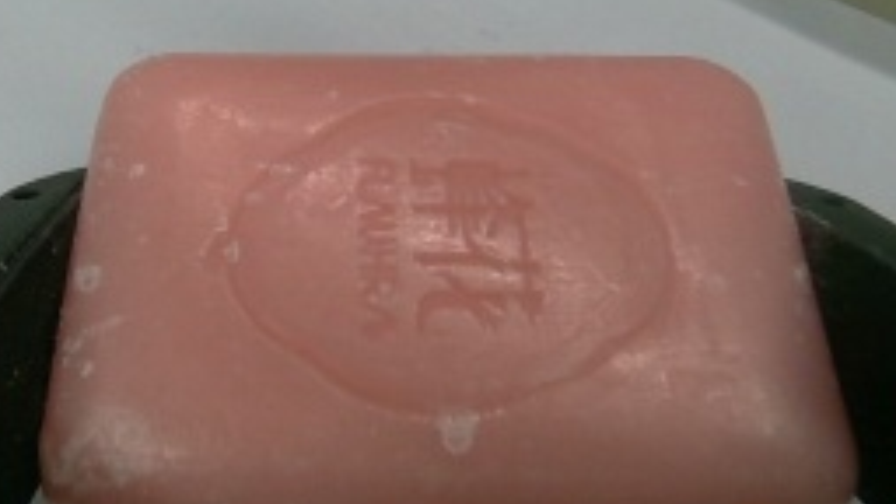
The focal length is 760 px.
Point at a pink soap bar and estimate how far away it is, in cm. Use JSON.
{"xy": [442, 327], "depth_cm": 6.7}
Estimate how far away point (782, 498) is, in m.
0.064
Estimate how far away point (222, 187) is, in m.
0.074
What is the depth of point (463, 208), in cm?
7.2
